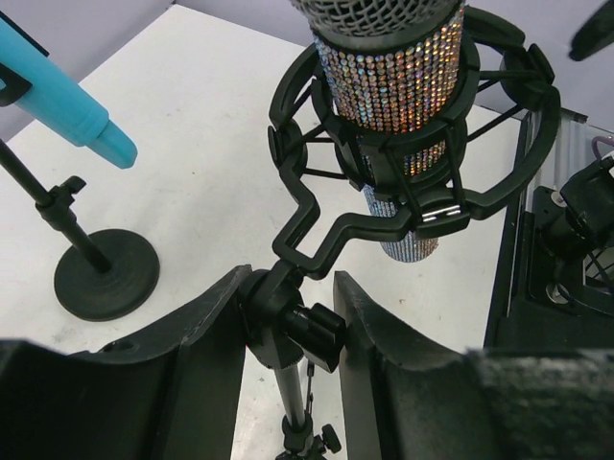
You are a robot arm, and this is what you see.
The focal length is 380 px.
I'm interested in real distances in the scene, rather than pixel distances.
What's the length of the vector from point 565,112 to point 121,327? 0.793 metres
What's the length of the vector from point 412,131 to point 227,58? 0.655 metres
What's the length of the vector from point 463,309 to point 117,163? 0.413 metres
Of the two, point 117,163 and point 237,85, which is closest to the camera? Point 117,163
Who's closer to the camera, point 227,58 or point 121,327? Point 121,327
